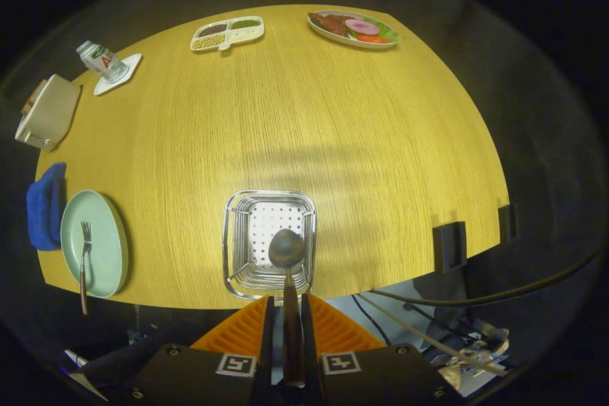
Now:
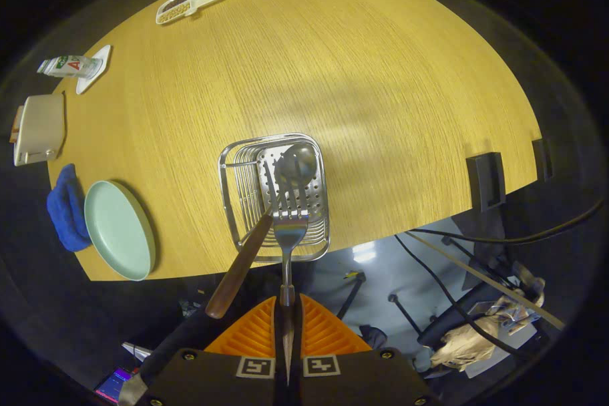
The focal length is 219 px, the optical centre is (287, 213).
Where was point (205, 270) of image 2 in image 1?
[173, 303]
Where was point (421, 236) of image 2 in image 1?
[379, 303]
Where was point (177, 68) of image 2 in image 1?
[196, 104]
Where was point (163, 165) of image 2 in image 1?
[157, 194]
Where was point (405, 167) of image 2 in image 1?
[377, 232]
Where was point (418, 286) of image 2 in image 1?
hidden
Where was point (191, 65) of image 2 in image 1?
[209, 105]
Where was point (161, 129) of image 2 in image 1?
[164, 159]
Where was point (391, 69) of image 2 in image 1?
[381, 144]
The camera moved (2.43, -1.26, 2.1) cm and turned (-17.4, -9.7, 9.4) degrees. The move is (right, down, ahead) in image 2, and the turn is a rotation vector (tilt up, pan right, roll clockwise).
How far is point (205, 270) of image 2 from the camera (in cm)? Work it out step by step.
Same point in image 1: (173, 303)
Lens distortion: too large to triangulate
Depth by eye ≈ 31.5 cm
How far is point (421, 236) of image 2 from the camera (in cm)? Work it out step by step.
Same point in image 1: (379, 303)
Lens distortion: too large to triangulate
Depth by eye ≈ 91.7 cm
